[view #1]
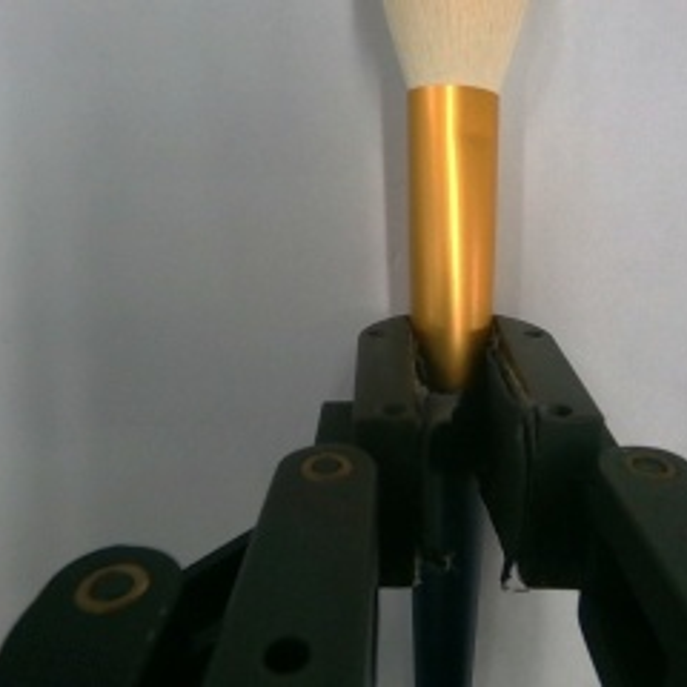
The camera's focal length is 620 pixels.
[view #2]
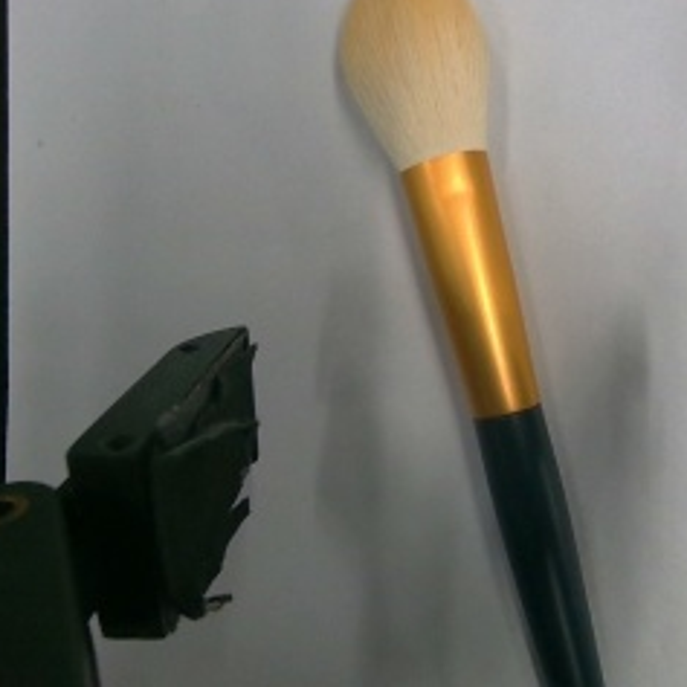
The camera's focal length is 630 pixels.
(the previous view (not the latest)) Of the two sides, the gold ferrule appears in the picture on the right.
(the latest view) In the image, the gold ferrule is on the right.
